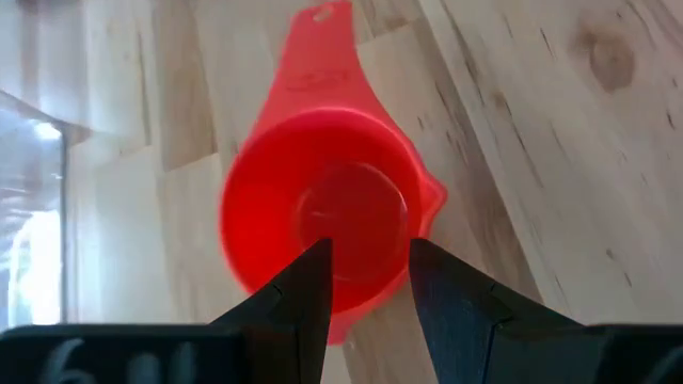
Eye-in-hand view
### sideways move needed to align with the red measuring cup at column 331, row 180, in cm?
About 1.6 cm left.

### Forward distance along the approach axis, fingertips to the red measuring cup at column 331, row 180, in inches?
Roughly 2.4 in ahead of the tips.

